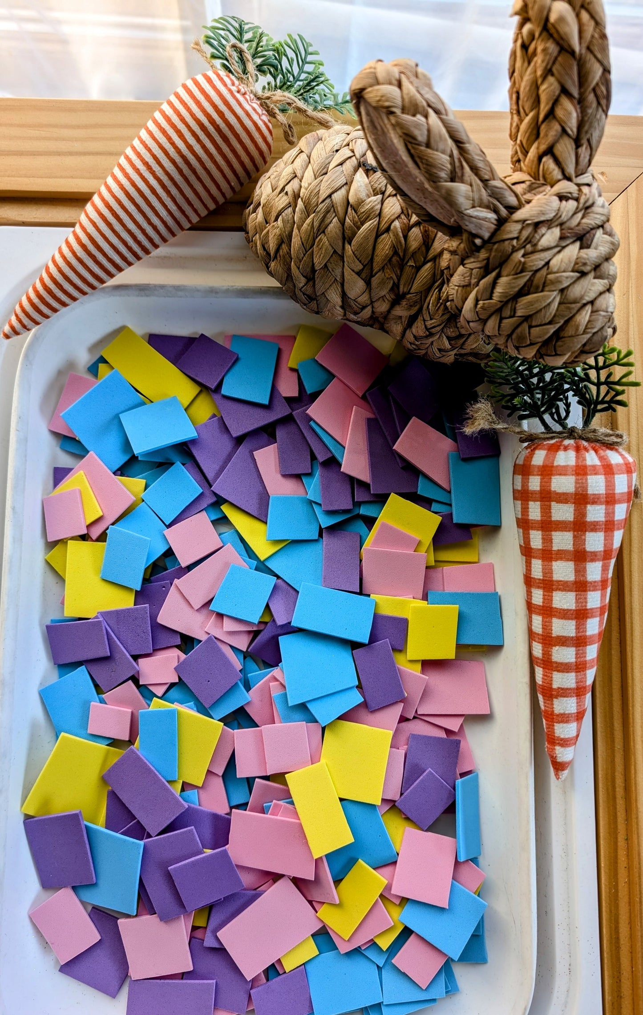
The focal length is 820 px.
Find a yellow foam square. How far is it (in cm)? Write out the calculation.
Pixel: (72, 779)
Edge pixels: (37, 816), (105, 746)
Span in pixels = sqrt((105 - 37)^2 + (816 - 746)^2) = 98 px
True span: about 3.9 cm
Distance from the camera = focal length * true span / span in pixels = 820 * 3.9 / 98 = 32.6 cm
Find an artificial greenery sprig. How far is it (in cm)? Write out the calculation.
Pixel: (560, 386)
Edge pixels: (491, 390), (639, 382)
Span in pixels = sqrt((639 - 491)^2 + (390 - 382)^2) = 148 px
True span: about 5.7 cm
Distance from the camera = focal length * true span / span in pixels = 820 * 5.7 / 148 = 31.6 cm
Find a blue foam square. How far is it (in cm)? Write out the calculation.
Pixel: (105, 418)
Edge pixels: (102, 461), (112, 371)
Span in pixels = sqrt((112 - 102)^2 + (461 - 371)^2) = 91 px
True span: about 3.8 cm
Distance from the camera = focal length * true span / span in pixels = 820 * 3.8 / 91 = 34.2 cm
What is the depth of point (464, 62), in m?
0.39
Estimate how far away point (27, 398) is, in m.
0.34
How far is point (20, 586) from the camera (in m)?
0.33
